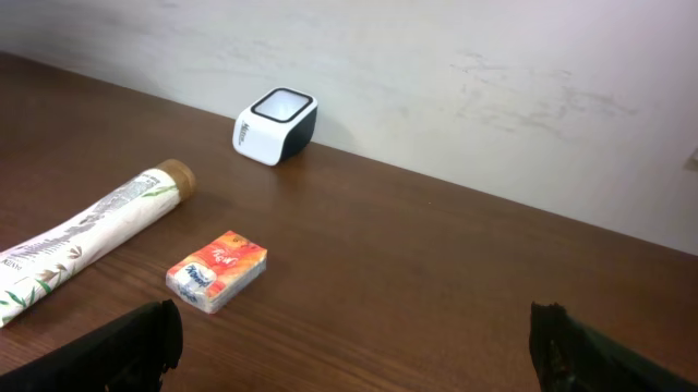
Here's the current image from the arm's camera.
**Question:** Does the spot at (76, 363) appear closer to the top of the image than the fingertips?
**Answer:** no

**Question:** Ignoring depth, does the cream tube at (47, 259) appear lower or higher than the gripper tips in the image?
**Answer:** higher

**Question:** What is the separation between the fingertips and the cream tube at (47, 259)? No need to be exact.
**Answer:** 29 centimetres

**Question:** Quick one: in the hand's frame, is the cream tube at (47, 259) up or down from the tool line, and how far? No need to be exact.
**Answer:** down: 9 centimetres

